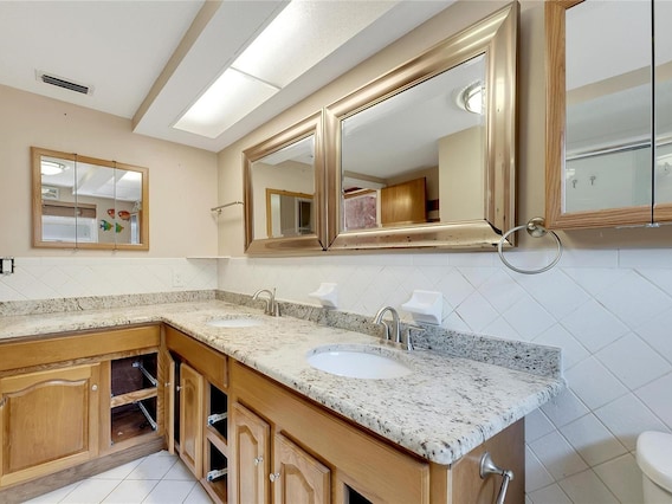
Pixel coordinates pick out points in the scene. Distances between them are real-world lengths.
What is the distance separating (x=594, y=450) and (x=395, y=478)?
567 mm

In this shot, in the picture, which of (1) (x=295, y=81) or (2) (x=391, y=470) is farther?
(1) (x=295, y=81)

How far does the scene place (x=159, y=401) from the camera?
1.96 metres

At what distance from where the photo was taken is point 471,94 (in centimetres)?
110

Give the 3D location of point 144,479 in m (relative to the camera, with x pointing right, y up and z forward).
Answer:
(-1.03, -1.22, 1.73)

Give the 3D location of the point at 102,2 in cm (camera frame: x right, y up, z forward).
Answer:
(-96, 102, 132)

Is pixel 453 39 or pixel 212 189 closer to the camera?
pixel 453 39

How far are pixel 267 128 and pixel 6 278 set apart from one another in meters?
1.78

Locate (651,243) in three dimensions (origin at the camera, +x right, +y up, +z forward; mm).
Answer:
(758, 21, 763)

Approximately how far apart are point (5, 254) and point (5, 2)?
1318 millimetres

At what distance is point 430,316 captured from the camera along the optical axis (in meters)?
1.17

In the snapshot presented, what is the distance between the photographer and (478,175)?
108 centimetres

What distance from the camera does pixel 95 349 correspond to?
68.4 inches

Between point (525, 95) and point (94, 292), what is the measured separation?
2.62 m

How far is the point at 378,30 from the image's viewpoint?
1.27 meters

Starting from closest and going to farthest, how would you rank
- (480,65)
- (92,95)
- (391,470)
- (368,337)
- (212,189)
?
(391,470), (480,65), (368,337), (92,95), (212,189)

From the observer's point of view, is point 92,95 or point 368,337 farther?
point 92,95

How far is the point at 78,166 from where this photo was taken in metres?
2.11

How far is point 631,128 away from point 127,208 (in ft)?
8.76

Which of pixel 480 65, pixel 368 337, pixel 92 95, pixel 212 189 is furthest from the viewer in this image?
pixel 212 189

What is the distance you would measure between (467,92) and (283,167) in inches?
46.6

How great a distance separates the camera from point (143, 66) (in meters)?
1.73

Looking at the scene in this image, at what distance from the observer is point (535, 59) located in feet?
3.16
